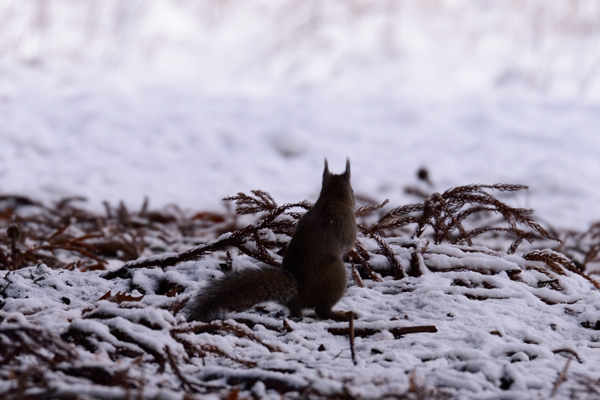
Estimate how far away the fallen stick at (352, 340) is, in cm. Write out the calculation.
Opposite edges: (350, 311), (354, 364)
Physical size ~ 5.9 cm
Apparent size = sqrt((354 - 350)**2 + (364 - 311)**2) = 53 px
Focal length ~ 7750 px
Distance = focal length * physical size / apparent size = 7750 * 5.9 / 53 = 862.7 cm
